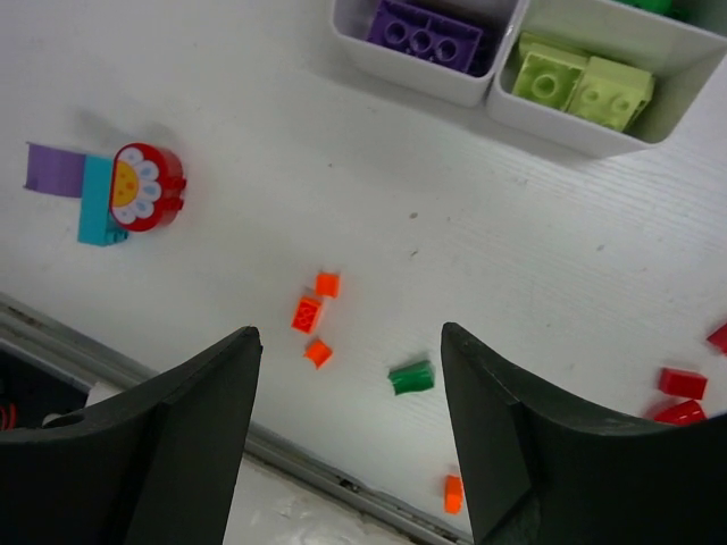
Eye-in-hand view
Question: Would a robot be mistaken if it reported that the purple brick located at [420, 33] appears right of the green brick located at [551, 73] in the camera image?
Answer: yes

Question: Which thirds line could the green brick located at [551, 73] reach without crossing the centre of the frame: right or left?
Answer: right

